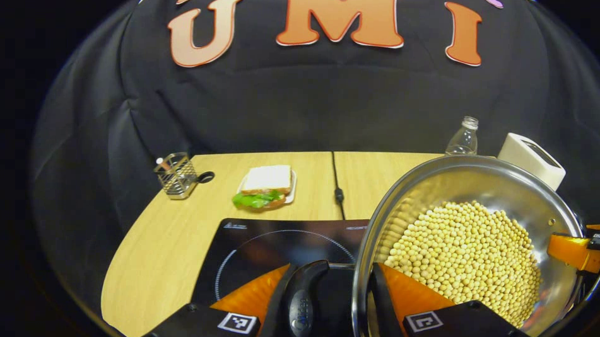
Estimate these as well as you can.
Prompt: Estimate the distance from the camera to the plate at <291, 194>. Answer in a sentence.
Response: I'd say 35.8 cm.

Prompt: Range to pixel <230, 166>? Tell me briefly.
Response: Roughly 48.0 cm.

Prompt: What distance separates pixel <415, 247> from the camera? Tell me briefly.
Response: Around 15.1 cm.

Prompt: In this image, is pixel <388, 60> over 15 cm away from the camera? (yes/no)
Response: Yes

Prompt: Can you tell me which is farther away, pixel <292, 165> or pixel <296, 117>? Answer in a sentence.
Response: I'd go with pixel <296, 117>.

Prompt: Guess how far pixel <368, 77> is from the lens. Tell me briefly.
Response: Depth: 42.1 cm.

